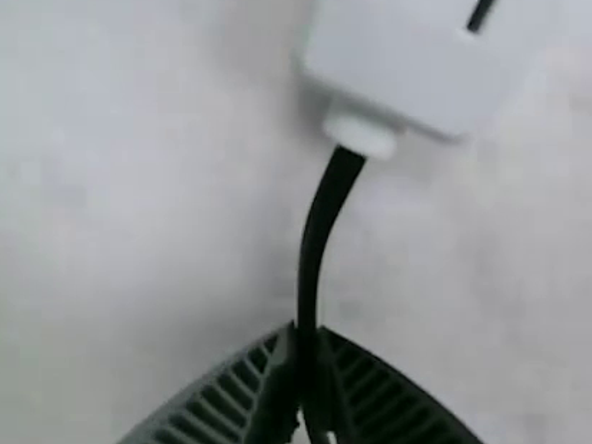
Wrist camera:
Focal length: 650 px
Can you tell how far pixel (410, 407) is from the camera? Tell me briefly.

It's about 9.6 centimetres away.

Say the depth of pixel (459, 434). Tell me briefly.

Roughly 9.0 centimetres.

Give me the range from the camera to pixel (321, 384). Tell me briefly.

Its depth is about 11.2 centimetres.

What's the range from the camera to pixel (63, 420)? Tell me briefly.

Somewhere near 15.8 centimetres.

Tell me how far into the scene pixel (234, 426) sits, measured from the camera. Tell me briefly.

Looks like 9.5 centimetres.

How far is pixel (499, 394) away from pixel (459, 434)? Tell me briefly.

Around 5.9 centimetres.

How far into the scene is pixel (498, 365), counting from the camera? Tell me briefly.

I'd estimate 14.0 centimetres.

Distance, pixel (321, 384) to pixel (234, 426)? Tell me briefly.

Best guess: 2.2 centimetres.

